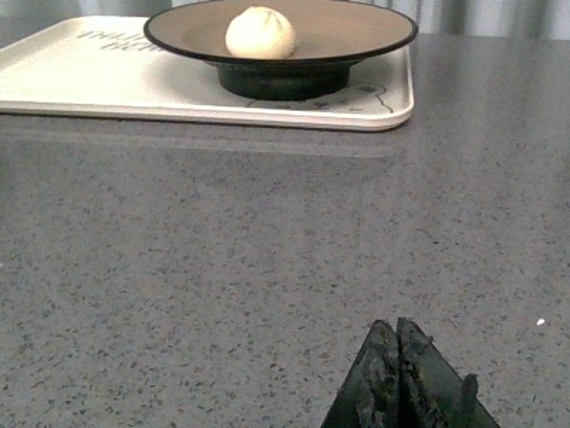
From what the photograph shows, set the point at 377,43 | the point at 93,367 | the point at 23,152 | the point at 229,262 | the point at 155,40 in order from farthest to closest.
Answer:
the point at 377,43, the point at 155,40, the point at 23,152, the point at 229,262, the point at 93,367

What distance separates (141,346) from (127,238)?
0.083 meters

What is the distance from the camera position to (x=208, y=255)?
280 millimetres

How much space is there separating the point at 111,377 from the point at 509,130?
328 millimetres

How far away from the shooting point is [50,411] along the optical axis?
20.2 cm

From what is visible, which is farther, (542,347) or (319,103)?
(319,103)

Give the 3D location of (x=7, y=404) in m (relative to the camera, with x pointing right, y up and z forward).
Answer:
(-0.096, -0.066, 0.206)

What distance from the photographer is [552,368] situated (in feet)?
0.684

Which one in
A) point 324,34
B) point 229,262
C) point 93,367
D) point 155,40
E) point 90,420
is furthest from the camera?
point 324,34

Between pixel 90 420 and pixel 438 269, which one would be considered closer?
pixel 90 420

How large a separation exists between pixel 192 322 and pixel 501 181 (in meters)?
0.210

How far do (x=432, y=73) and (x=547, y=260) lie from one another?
0.308m

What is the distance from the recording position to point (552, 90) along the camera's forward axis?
490mm

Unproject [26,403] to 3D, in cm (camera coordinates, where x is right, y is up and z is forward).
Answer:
(-9.0, -6.6, 20.6)

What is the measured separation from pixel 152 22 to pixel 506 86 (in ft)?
1.035

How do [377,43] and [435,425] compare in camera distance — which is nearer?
[435,425]

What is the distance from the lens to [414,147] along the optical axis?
386 mm

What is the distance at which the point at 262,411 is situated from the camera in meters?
0.198

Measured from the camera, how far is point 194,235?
29.6 cm

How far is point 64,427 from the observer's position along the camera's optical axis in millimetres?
196

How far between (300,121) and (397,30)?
140 mm

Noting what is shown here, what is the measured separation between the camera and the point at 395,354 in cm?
8.6

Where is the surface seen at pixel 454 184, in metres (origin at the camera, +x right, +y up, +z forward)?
(0.104, 0.018, 0.340)
